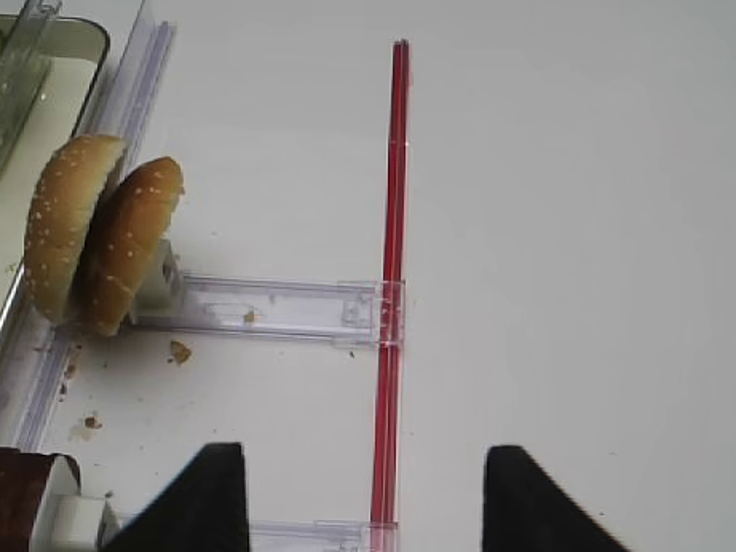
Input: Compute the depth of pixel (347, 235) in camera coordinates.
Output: approximately 0.442 m
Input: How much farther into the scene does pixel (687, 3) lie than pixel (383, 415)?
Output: approximately 0.215 m
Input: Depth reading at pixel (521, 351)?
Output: approximately 0.399 m
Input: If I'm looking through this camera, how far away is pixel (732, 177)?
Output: approximately 0.479 m
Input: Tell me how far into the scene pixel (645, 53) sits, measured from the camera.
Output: approximately 0.551 m
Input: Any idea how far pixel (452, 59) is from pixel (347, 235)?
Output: approximately 0.174 m
